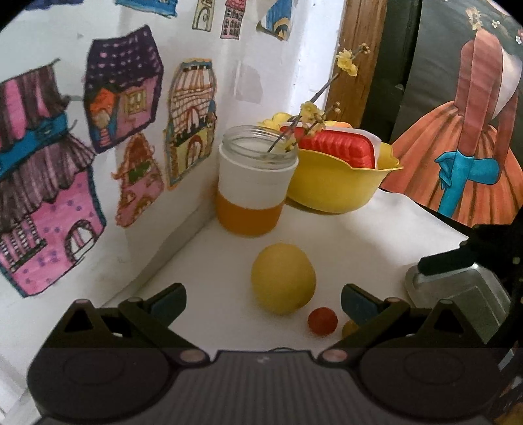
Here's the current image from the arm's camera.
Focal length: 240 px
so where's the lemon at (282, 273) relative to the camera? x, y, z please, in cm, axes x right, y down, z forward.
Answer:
(1.4, 3.5, 17.9)
